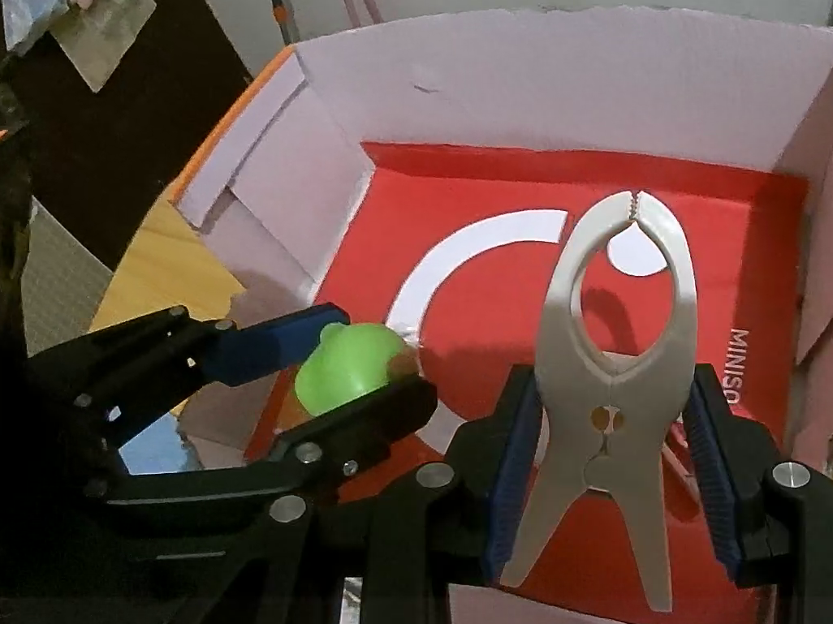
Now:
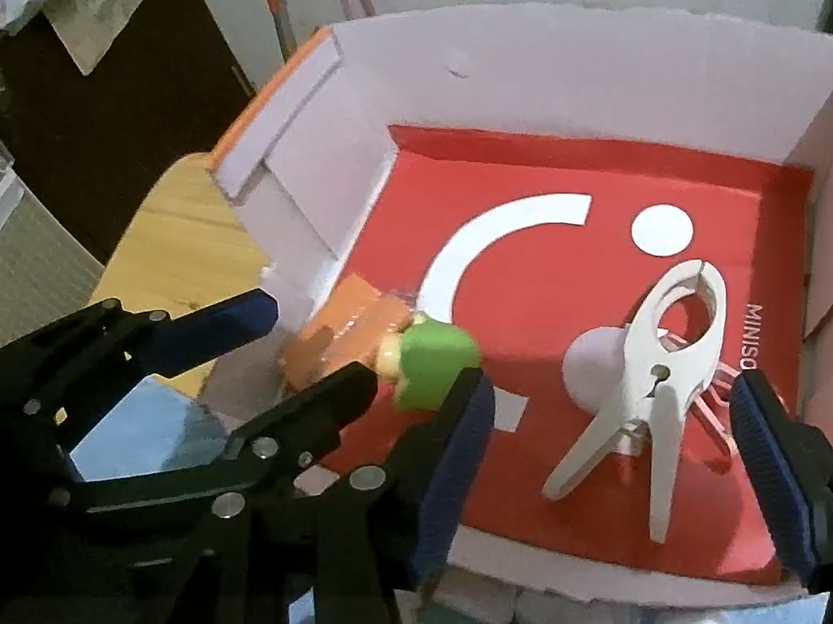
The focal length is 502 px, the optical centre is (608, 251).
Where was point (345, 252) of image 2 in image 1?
[321, 275]
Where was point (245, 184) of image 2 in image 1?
[210, 212]
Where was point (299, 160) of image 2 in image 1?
[267, 183]
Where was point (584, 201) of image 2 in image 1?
[560, 217]
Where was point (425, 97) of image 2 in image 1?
[393, 113]
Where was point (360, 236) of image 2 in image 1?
[335, 258]
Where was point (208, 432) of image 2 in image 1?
[193, 453]
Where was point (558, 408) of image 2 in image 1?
hidden
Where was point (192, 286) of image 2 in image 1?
hidden
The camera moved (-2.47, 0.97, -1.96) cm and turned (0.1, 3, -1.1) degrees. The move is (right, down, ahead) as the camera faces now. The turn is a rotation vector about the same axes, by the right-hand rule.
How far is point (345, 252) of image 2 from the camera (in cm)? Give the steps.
Same point in image 1: (321, 275)
Lens distortion: too large to triangulate
Estimated depth ~ 27.5 cm
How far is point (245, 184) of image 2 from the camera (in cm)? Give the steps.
Same point in image 1: (210, 212)
Lens distortion: too large to triangulate
Estimated depth ~ 19.6 cm
